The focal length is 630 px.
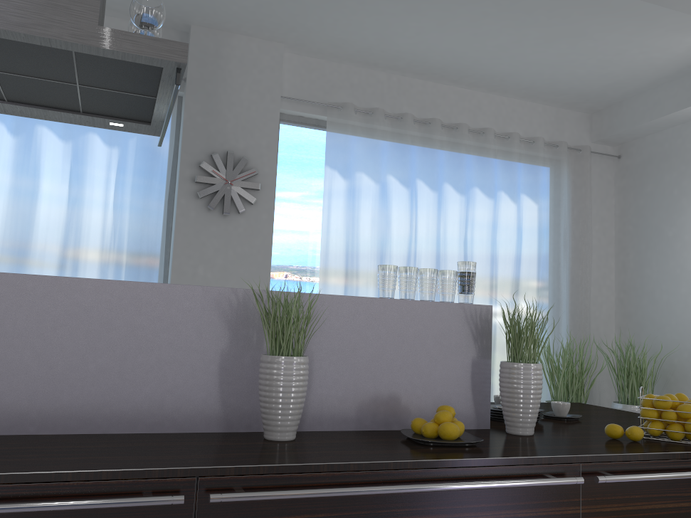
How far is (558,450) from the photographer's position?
6.28 feet

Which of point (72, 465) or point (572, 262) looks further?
point (572, 262)

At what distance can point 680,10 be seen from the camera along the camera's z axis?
380 cm

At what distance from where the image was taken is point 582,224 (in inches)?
243

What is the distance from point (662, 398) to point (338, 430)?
1.14 meters

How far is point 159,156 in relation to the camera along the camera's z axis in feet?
15.8

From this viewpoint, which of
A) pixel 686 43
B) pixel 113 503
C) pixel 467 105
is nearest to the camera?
pixel 113 503

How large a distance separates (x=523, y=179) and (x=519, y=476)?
15.3 feet

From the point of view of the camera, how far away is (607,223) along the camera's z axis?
21.1ft

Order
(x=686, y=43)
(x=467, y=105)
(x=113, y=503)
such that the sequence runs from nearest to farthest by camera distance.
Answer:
(x=113, y=503), (x=686, y=43), (x=467, y=105)

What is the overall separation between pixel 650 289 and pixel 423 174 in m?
2.44

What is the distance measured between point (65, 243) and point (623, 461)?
3.95 metres

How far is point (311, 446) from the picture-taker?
1785 millimetres

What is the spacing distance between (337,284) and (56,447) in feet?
12.2

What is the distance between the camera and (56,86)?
7.78 feet

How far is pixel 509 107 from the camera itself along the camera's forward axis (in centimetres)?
612

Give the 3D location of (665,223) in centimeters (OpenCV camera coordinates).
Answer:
(298, -33, 584)

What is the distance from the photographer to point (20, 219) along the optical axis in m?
4.46

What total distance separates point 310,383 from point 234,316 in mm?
333

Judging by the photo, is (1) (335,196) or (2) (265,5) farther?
(1) (335,196)

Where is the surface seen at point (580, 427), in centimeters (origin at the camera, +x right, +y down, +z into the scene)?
(90, 65, 242)

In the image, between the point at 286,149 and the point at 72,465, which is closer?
the point at 72,465

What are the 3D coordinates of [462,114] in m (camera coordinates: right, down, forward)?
(1.10, -1.36, 5.92)
